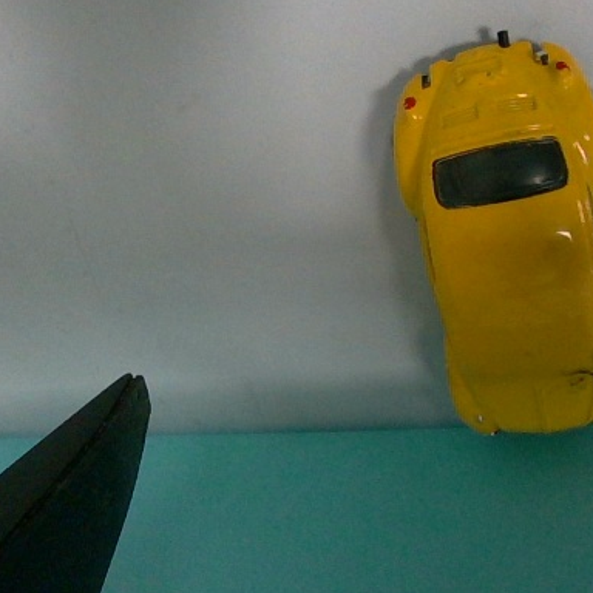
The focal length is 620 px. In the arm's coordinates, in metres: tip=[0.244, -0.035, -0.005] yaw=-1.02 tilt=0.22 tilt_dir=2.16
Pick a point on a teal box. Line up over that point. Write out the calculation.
Teal box: at (301, 521)
Spot straight below the gripper: (408, 264)
Offset right in the image ~ -0.021 m
Offset up in the image ~ -0.079 m
Image right, in the arm's axes = (cos(yaw), sin(yaw)) = (cos(-1.02), sin(-1.02)) = (0.523, -0.852)
Image up, in the arm's axes = (-sin(yaw), cos(yaw)) = (0.852, 0.523)
Move = offset right * image right + offset up * image up = -0.021 * (0.523, -0.852) + (-0.079) * (0.852, 0.523) = (-0.078, -0.023) m
New position = tip + move = (0.244, -0.035) + (-0.078, -0.023) = (0.166, -0.058) m
Distance to move = sqrt((-0.078)**2 + (-0.023)**2) = 0.081 m
Lined up already (within 0.02 m)? 0.081 >= 0.02, so no
